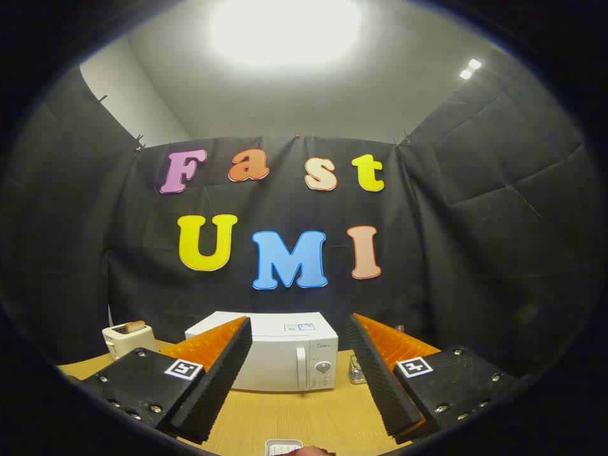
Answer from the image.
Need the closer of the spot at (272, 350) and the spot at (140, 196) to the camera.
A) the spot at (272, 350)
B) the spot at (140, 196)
A
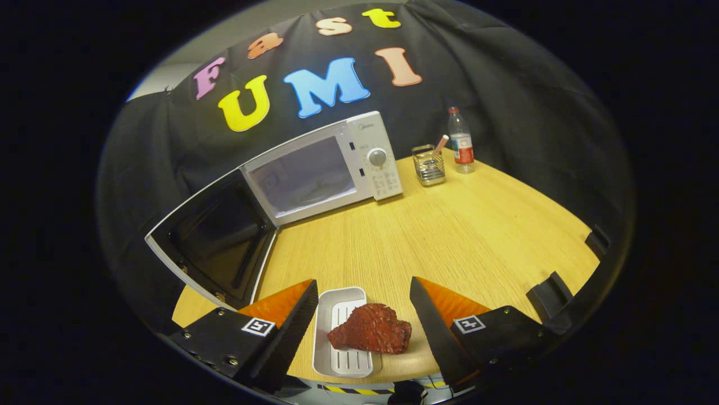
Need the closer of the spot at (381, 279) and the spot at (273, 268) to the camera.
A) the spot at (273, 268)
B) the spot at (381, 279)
B
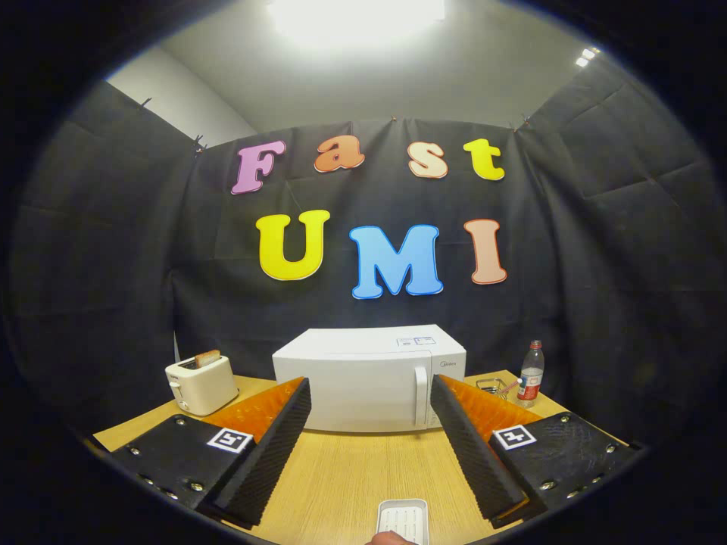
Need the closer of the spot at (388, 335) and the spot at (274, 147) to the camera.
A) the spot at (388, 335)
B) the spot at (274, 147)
A
